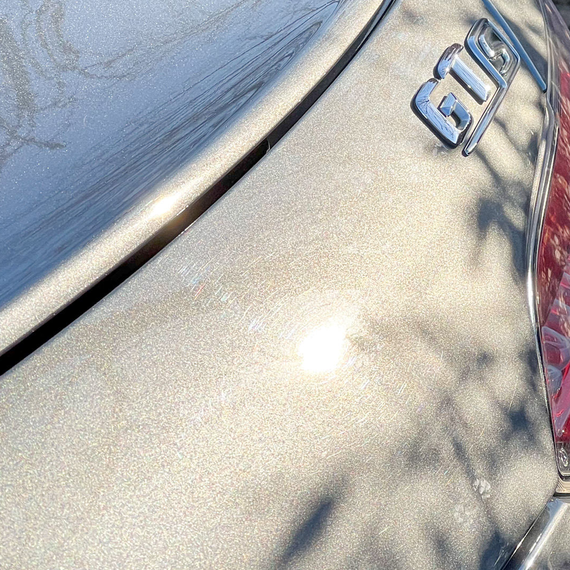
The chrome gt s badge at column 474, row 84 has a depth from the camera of 37.1 in.
